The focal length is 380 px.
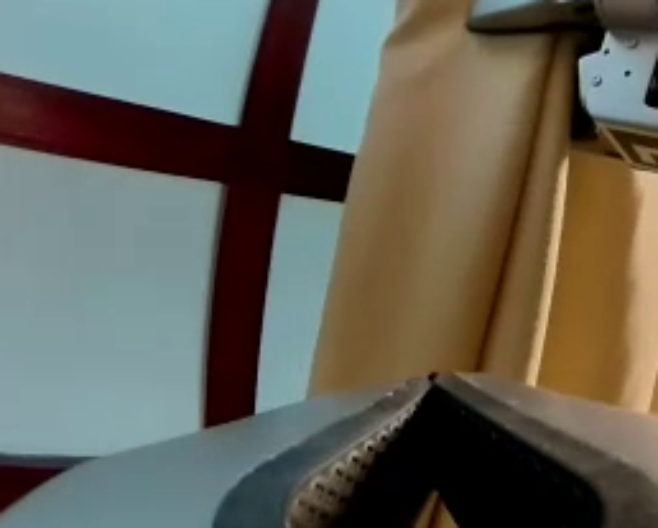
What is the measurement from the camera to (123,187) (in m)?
0.254

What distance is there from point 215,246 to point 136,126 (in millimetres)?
100

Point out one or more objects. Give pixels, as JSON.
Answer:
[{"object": "curtain", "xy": [480, 172]}]

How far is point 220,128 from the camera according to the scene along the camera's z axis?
271mm

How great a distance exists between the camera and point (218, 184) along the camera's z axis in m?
0.281

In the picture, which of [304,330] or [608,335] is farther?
[304,330]

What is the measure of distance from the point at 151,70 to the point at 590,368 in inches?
15.08

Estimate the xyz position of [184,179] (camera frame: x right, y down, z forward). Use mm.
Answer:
(-103, -56, 270)

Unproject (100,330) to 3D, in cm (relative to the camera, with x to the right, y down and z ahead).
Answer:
(-16.0, 5.0, 26.9)

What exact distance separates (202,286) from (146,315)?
45mm

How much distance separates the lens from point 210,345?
306mm

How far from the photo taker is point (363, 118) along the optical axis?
1.041ft

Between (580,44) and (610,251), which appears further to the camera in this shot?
(610,251)

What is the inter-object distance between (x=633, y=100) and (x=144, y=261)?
30.5cm

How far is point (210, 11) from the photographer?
9.60 inches

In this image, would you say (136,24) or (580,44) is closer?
(580,44)

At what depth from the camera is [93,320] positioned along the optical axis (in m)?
0.266

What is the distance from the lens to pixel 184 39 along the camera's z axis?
0.798 feet
